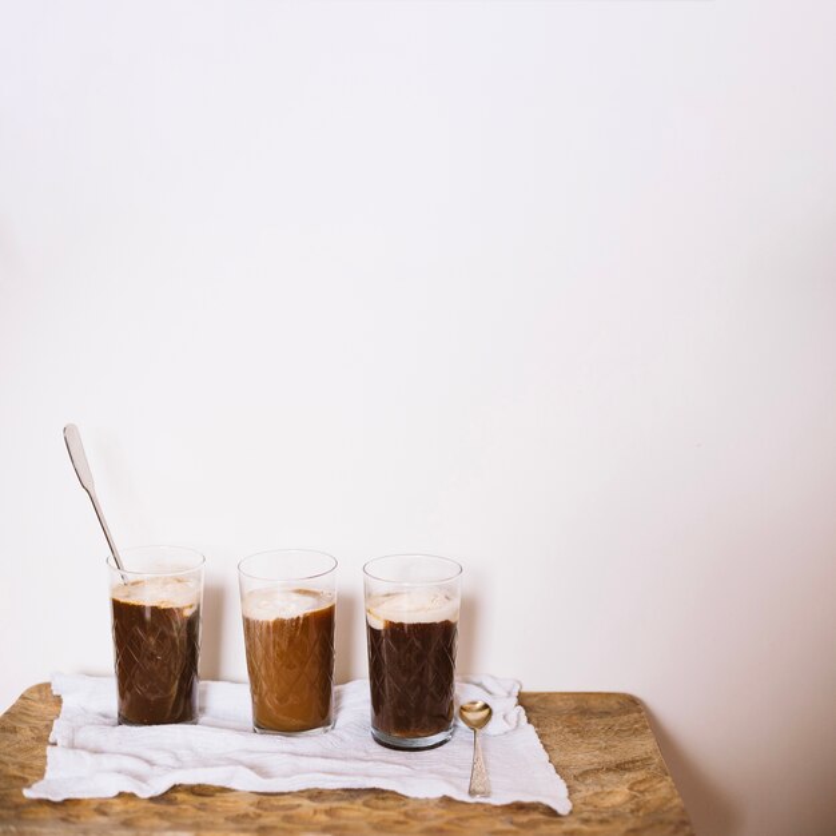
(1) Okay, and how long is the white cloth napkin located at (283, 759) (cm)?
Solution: About 39.6 cm.
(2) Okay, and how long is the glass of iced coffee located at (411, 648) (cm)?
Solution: About 15.6 cm.
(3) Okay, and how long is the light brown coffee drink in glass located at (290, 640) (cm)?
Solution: About 14.8 cm.
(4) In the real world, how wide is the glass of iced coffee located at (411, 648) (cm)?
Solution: About 6.9 cm.
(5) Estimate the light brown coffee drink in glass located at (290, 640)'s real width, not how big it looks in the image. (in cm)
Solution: About 7.2 cm.
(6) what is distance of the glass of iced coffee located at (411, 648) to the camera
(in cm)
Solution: About 110.9 cm.
